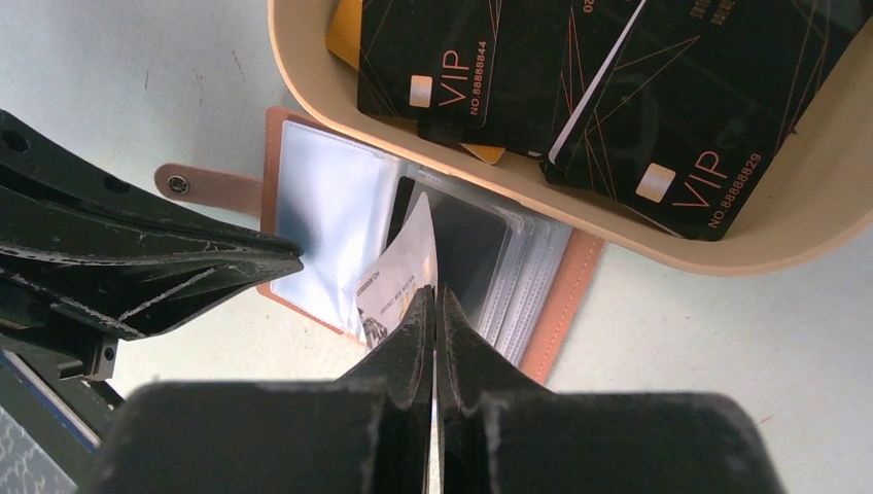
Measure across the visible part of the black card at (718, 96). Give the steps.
Real size ≈ 5.4 cm
Edge pixels: (628, 37), (784, 139)
Size in pixels = √((784 - 628)² + (139 - 37)²) = 186 px
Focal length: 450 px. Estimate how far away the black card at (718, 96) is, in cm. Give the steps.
Distance = focal length · real size / size in pixels = 450 · 5.4 / 186 = 13.1 cm
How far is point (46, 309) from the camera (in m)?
0.17
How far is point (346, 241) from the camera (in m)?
0.21
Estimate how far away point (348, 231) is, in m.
0.20
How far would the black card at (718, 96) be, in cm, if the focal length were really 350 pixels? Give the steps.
Distance = focal length · real size / size in pixels = 350 · 5.4 / 186 = 10.2 cm
